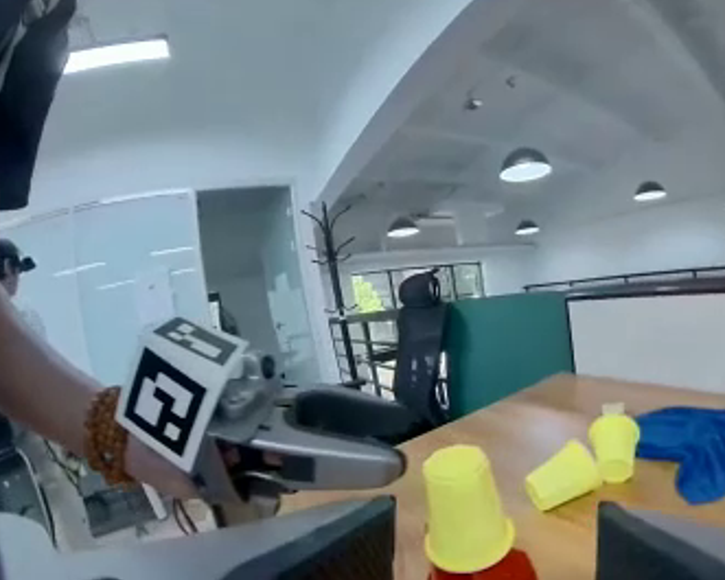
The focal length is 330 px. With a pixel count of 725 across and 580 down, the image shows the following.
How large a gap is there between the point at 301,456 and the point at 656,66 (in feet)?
15.195

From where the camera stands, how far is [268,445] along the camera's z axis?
0.195 metres

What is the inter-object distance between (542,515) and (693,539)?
13.96 inches

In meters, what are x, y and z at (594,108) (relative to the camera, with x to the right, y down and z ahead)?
(2.755, -2.554, 3.407)

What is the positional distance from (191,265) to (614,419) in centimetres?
327.8

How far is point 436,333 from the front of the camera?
132.7 cm

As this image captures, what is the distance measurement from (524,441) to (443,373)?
3.031ft

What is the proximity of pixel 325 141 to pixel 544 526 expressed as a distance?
3138 mm

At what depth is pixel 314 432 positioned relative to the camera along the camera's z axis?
211mm

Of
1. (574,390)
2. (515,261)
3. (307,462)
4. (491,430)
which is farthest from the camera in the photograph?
(515,261)

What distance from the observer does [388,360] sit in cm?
273.2

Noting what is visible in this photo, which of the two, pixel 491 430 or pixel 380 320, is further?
pixel 380 320

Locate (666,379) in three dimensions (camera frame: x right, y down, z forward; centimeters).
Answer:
(63.3, 17.8, 48.0)

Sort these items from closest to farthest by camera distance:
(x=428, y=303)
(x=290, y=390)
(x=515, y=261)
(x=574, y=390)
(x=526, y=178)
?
(x=290, y=390) → (x=574, y=390) → (x=428, y=303) → (x=526, y=178) → (x=515, y=261)

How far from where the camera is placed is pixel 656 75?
2.536 m

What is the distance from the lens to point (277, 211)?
11.978ft

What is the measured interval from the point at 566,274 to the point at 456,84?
12.695ft

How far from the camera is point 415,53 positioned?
57.11 inches

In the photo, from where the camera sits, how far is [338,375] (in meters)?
3.288

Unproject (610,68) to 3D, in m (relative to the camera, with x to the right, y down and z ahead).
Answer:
(2.404, -2.612, 2.677)

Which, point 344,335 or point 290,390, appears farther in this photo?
point 344,335

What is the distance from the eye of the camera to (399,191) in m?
5.800

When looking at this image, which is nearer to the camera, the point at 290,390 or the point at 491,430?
the point at 290,390
